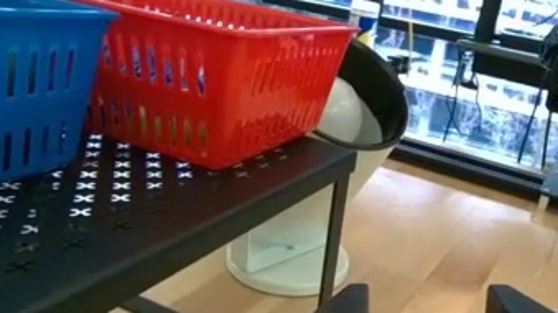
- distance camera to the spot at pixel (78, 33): 0.193m
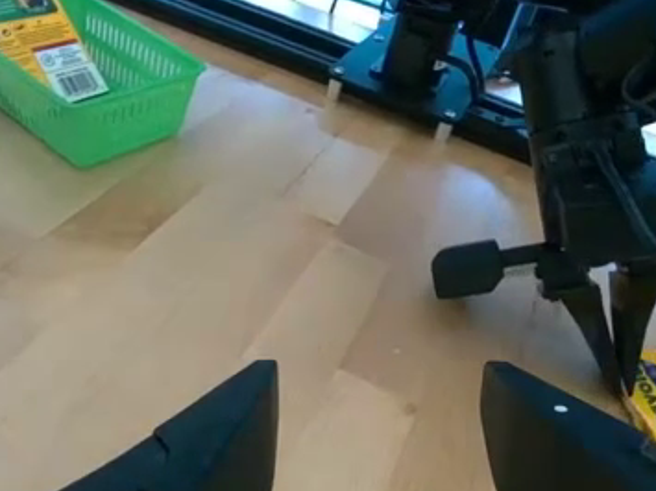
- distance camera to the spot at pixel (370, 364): 0.326m
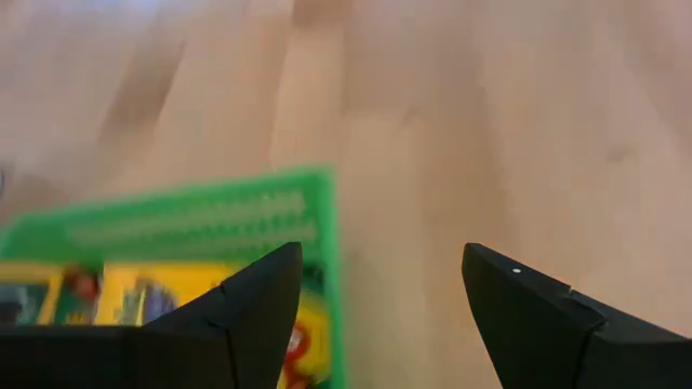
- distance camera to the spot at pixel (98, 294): 0.149m
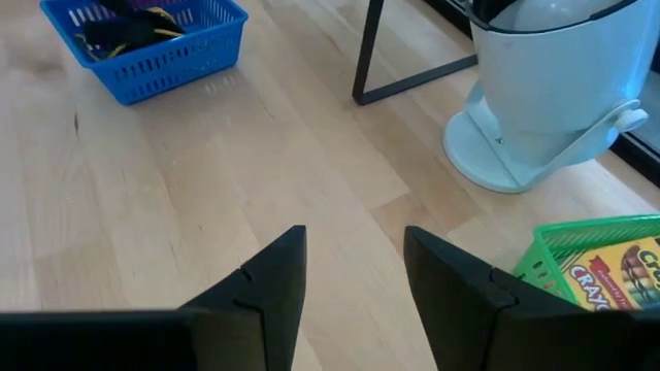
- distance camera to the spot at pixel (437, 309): 0.083m
